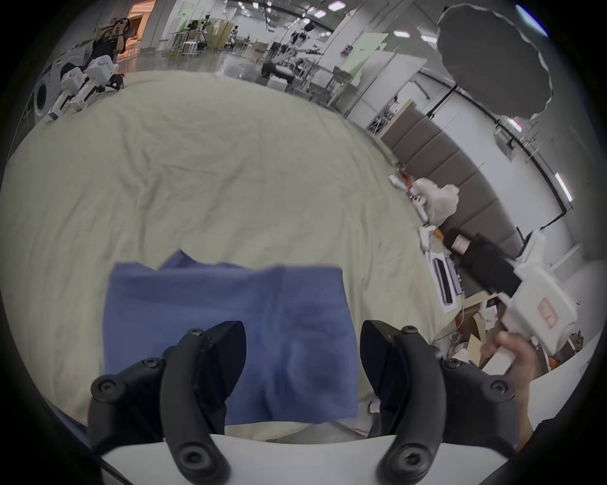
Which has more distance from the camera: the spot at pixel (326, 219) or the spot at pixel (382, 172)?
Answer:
The spot at pixel (382, 172)
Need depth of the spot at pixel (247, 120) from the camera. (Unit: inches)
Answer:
14.7 inches
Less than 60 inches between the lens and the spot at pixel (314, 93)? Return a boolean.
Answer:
False
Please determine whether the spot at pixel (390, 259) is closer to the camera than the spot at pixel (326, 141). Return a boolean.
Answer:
True
